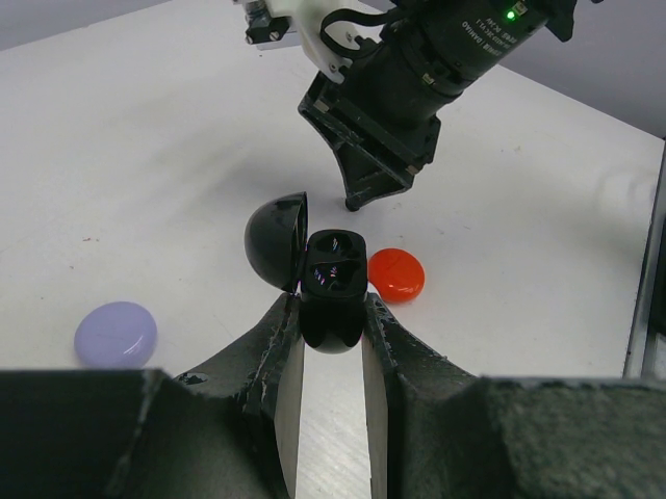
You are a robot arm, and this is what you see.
**What distance separates the black charging case located at 333,321 from the camera?
(a) 124 mm
(b) 192 mm**
(a)

**What distance separates the lid located at 276,241 from the camera?
(a) 37 mm
(b) 126 mm
(c) 68 mm**
(b)

**What distance separates the surface at 5,156 from the camera?
(a) 179 mm
(b) 361 mm**
(b)

